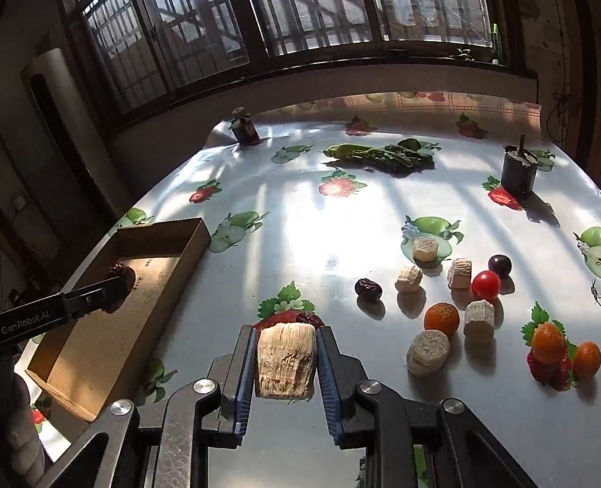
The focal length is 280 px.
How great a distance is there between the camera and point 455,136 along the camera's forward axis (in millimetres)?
489

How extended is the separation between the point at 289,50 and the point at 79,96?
56.51 inches

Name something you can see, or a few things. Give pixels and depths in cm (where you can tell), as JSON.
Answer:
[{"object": "table", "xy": [333, 229], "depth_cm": 34.3}, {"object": "pale banana chunk", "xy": [285, 363], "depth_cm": 9.8}, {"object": "cherry tomato", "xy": [486, 284], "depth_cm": 20.8}, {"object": "dark grape", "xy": [500, 264], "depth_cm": 22.3}, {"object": "dark date", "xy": [367, 288], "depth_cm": 24.4}, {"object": "box", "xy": [115, 311]}]

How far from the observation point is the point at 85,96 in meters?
1.349

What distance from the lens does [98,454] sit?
39 millimetres

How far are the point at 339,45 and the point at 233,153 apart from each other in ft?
3.040

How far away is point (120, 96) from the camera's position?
5.177 ft

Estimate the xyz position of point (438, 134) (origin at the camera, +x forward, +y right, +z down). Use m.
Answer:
(0.507, 0.295, -0.234)

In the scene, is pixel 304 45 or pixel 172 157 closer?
pixel 304 45

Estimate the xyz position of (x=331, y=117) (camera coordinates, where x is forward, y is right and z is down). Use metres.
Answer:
(0.637, 0.079, -0.313)

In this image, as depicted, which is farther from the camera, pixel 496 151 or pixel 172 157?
pixel 172 157

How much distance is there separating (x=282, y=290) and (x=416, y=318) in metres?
0.138

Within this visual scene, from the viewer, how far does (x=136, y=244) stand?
0.415 m

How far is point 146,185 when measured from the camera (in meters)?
1.832

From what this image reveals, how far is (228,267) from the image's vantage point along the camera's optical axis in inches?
13.06

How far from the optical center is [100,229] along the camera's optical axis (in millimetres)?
1670

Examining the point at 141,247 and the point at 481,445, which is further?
the point at 141,247

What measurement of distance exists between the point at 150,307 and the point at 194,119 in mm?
1413
